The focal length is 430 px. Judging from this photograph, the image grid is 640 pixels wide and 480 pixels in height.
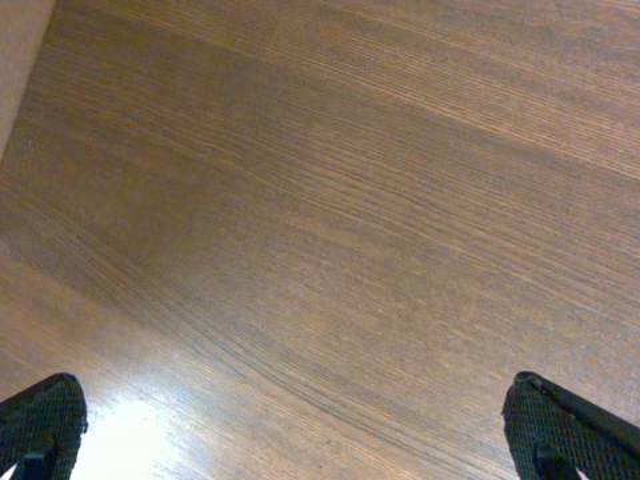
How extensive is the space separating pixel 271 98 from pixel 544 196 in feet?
0.808

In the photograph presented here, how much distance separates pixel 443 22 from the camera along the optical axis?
0.367 m

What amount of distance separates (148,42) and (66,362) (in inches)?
13.31

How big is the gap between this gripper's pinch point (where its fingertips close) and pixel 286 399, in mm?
307

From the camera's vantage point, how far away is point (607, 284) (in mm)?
334

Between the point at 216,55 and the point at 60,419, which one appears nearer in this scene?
the point at 60,419

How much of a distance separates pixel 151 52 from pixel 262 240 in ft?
0.736

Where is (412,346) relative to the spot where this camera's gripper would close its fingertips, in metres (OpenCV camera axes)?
(0.081, 0.054, 0.266)

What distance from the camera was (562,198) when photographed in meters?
0.343

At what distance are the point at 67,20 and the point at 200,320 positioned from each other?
35.3 cm

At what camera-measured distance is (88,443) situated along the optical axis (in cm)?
42.4

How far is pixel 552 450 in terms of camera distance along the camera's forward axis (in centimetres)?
8.1

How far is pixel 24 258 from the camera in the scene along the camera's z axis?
44.8 cm

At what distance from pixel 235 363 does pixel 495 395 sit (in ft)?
0.726

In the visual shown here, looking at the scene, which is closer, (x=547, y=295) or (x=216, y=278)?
(x=547, y=295)

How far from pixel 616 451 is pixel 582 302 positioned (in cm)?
31.4

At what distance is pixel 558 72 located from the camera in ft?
1.139

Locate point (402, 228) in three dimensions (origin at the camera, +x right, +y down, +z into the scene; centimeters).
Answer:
(6.8, -0.9, 36.7)

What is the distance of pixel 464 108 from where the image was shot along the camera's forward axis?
0.361 metres

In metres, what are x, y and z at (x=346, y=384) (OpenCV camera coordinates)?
(0.022, 0.124, 0.371)

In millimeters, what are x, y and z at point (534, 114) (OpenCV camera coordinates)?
(169, -100, 350)

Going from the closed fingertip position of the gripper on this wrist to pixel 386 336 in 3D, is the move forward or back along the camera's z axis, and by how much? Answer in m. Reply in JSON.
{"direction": "forward", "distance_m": 0.271}

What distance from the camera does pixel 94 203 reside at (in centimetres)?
43.2

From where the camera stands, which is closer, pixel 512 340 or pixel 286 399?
pixel 512 340

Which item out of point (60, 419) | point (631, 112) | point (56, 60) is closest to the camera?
point (60, 419)

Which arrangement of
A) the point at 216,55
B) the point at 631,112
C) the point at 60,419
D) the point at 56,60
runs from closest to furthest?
the point at 60,419 < the point at 631,112 < the point at 216,55 < the point at 56,60

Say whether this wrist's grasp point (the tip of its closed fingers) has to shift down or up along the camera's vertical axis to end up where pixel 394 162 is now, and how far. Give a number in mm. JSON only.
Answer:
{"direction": "up", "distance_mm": 100}
